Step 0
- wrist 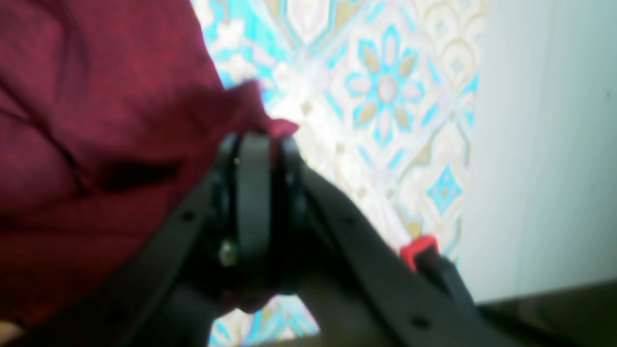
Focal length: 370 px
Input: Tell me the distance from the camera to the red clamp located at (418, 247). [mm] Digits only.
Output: 267
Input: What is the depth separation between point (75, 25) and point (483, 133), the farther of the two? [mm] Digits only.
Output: 157
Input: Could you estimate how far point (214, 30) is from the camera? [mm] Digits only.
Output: 182
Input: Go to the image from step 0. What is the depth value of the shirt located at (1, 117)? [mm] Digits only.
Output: 127
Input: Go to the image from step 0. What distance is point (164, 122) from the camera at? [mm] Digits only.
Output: 156
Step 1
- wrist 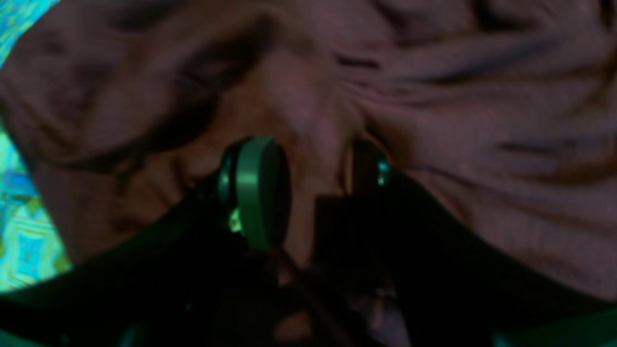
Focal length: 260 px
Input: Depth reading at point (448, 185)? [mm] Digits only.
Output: 122
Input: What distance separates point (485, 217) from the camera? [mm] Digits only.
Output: 119
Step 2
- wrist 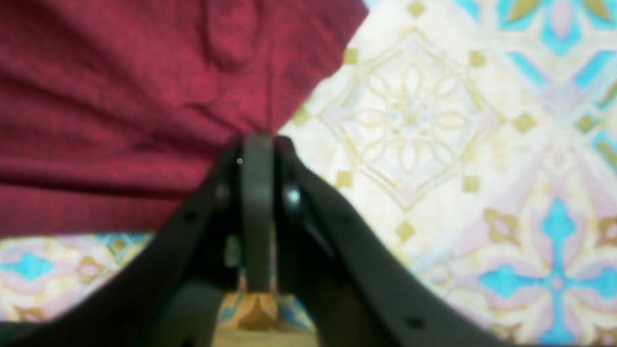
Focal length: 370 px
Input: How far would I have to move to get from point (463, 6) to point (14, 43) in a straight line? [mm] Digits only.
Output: 181
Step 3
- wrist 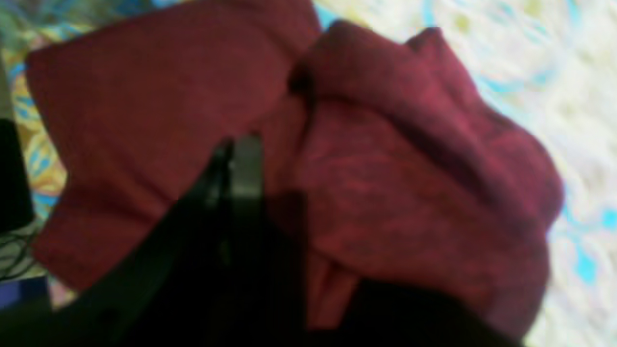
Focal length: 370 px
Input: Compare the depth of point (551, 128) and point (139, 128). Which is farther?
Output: point (551, 128)
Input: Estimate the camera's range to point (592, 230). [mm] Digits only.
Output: 218
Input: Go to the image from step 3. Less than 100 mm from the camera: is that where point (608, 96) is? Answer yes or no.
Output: no
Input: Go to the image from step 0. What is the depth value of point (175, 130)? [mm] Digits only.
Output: 157
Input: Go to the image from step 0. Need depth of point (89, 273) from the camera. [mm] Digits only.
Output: 142
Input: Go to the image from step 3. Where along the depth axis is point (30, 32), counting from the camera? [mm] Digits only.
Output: 202
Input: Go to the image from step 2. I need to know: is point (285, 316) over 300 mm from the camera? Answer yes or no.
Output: no
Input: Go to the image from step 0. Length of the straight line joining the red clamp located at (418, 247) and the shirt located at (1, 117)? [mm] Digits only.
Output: 248
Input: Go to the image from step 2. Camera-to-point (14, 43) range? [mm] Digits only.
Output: 126
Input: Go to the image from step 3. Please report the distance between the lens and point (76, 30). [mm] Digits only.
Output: 204
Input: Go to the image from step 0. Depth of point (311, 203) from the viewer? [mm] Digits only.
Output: 90
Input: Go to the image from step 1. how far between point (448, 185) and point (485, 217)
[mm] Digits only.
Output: 22
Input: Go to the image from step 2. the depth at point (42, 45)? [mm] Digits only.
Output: 128
